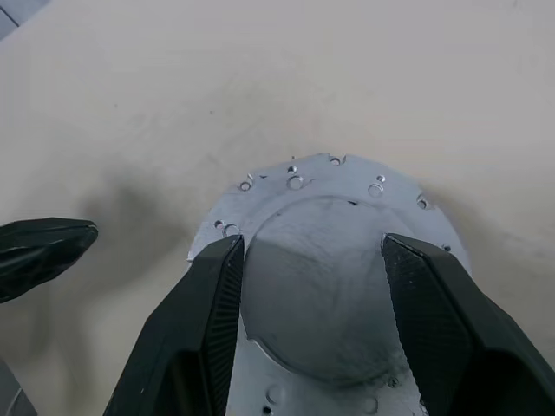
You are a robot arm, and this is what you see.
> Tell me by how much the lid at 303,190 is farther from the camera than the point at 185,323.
roughly 48 mm
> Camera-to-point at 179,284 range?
roughly 71 mm
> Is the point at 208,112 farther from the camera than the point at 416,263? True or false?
true
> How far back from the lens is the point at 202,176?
roughly 224 mm
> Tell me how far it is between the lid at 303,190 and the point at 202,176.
roughly 128 mm
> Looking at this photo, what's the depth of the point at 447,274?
roughly 70 mm
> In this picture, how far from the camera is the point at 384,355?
roughly 88 mm
